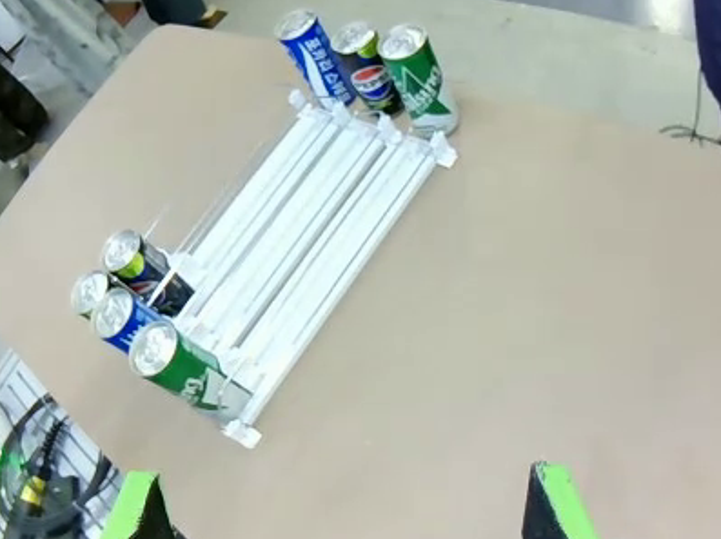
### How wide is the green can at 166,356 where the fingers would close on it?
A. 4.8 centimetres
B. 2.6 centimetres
A

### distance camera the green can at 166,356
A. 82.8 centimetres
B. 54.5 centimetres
B

